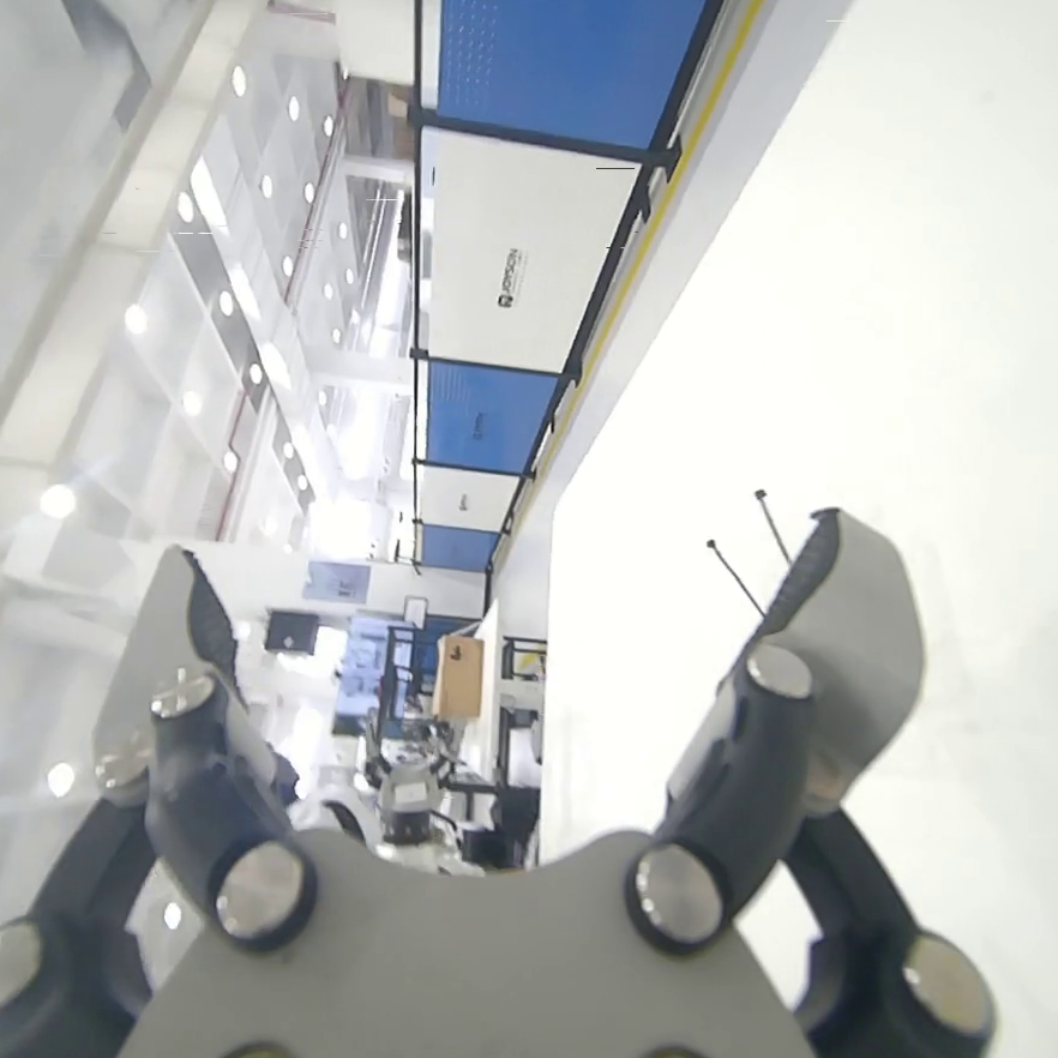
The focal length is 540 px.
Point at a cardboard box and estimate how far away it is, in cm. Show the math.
Position in the image: (462, 657)
Opposite edges: (455, 718), (462, 637)
Span in the image = sqrt((462 - 455)**2 + (718 - 637)**2) = 81 px
Physical span ~ 31.1 cm
Distance = focal length * physical span / span in the image = 540 * 31.1 / 81 = 207.3 cm
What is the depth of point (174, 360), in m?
4.190
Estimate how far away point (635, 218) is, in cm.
240.4
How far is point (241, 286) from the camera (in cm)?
445.5
